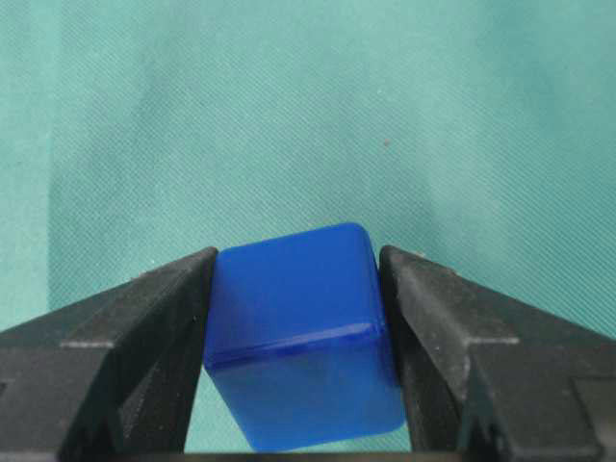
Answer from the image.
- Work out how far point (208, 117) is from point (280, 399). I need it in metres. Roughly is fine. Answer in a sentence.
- The distance is about 0.12 m.
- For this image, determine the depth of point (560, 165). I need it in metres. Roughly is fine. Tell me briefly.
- About 0.21 m from the camera.
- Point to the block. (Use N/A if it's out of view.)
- (294, 331)
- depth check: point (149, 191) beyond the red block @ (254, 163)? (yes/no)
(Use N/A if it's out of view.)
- N/A
